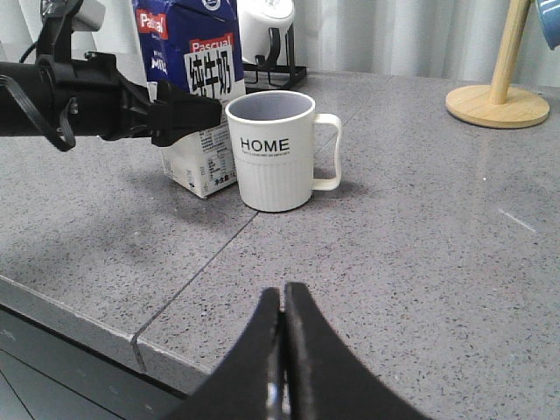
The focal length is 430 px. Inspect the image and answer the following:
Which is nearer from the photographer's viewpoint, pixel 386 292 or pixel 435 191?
pixel 386 292

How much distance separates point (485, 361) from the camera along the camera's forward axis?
0.875ft

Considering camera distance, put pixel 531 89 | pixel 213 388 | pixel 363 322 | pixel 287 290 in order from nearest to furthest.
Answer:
pixel 213 388 < pixel 287 290 < pixel 363 322 < pixel 531 89

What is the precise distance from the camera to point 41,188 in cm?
49.2

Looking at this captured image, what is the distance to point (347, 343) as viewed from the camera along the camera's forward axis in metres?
0.28

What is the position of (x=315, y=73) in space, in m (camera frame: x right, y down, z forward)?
(0.070, -0.232, 0.794)

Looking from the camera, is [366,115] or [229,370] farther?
[366,115]

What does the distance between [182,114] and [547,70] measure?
2.037 ft

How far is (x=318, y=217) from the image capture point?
1.338ft

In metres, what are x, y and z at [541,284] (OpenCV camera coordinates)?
(0.192, 0.062, 0.317)

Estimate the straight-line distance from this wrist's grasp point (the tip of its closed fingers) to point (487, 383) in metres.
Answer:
0.20

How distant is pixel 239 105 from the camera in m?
0.41

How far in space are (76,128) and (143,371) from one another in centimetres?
19.5

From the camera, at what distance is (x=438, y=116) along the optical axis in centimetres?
59.0

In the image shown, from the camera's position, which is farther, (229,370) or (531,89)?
(531,89)

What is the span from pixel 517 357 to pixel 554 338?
0.03m

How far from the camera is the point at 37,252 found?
1.279ft

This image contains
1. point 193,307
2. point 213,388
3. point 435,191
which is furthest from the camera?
point 435,191

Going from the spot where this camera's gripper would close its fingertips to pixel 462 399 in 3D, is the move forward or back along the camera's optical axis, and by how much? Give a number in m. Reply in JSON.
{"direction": "forward", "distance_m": 0.131}

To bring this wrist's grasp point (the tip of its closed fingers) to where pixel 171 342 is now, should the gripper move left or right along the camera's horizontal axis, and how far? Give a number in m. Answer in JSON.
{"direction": "left", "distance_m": 0.075}

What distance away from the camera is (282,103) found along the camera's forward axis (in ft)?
1.39

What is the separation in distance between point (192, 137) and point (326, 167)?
0.534 ft

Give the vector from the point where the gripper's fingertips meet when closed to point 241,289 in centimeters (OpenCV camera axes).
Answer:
(-3.0, 3.7, 21.6)

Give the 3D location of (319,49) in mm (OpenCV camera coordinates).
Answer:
(82, -291, 838)

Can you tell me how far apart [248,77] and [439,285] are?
0.58 m

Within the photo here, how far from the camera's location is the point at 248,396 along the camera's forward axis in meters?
0.07

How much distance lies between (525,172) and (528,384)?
0.27 metres
